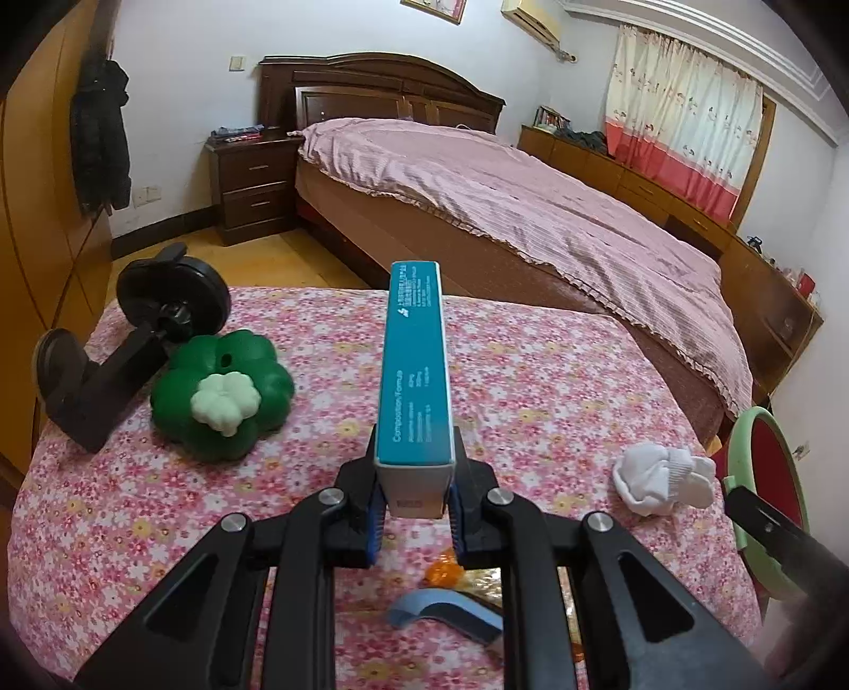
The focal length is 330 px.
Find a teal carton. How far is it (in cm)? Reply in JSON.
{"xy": [417, 367], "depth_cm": 9.2}
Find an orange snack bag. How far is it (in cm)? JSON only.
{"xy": [451, 574], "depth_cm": 12.3}
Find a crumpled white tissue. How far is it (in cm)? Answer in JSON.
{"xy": [661, 481], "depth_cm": 15.0}
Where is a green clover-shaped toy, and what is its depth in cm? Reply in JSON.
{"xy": [223, 393], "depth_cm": 14.5}
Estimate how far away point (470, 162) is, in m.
1.382
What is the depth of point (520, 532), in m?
0.064
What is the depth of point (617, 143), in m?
2.181
